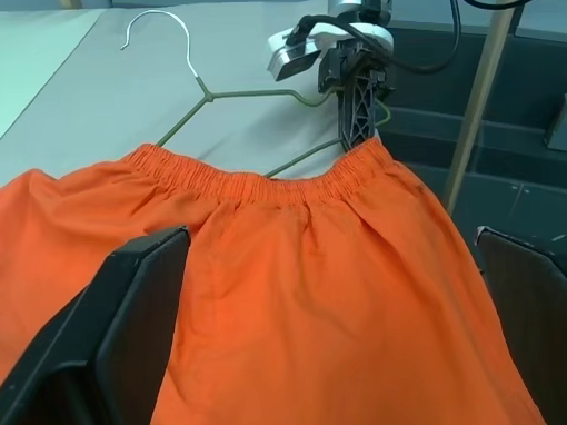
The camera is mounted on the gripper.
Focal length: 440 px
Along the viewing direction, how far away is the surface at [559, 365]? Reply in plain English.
It's 7.3 cm away.
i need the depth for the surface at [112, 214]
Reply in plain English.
The depth is 32.0 cm.
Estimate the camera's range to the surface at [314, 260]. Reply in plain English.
Estimated at 29.1 cm.
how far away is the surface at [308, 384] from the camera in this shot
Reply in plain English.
I'd estimate 23.2 cm.
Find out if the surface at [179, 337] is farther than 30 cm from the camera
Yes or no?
No
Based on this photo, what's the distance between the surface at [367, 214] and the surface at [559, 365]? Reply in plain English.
Best guess: 24.5 cm.
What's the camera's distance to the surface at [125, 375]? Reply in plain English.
Roughly 6.7 cm from the viewpoint.
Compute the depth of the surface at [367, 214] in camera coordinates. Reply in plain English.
31.6 cm, roughly.
